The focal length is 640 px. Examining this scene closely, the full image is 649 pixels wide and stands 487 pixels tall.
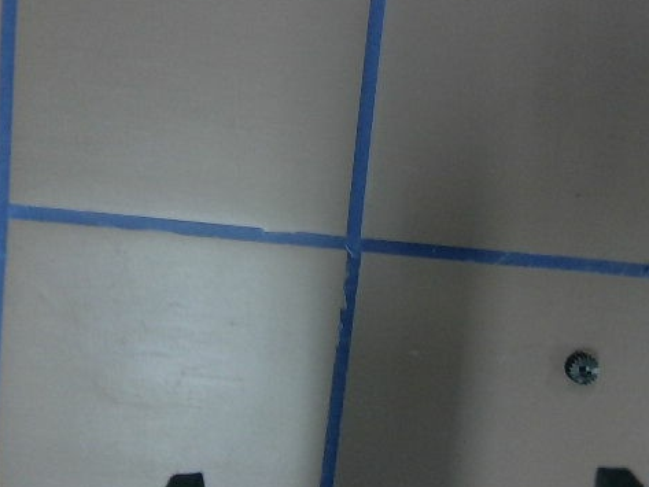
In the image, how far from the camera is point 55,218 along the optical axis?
38.7cm

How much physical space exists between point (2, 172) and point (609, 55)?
365 mm

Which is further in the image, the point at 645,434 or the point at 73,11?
the point at 645,434

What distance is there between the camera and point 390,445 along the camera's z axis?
0.404 m

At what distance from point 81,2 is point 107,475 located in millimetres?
288

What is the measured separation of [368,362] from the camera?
1.302 feet

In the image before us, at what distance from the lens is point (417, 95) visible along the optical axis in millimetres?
375

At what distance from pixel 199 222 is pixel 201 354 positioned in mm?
82

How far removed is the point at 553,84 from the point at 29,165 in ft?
1.028

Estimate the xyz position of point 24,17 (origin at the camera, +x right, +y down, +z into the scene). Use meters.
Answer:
(-0.172, -0.130, 0.373)

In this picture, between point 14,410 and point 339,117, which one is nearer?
point 339,117

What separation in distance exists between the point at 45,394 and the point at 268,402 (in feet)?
0.454

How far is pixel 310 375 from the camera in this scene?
39.8 centimetres

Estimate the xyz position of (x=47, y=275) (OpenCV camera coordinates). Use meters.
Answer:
(-0.168, 0.019, 0.392)

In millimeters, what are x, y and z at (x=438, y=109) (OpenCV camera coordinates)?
(67, -79, 376)

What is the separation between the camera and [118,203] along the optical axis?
386 mm

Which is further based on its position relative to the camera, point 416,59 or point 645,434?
point 645,434

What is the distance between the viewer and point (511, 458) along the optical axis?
15.91 inches

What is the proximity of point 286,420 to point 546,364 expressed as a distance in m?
0.168

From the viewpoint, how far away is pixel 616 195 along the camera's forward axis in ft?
1.251

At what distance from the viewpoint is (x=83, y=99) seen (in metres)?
0.378
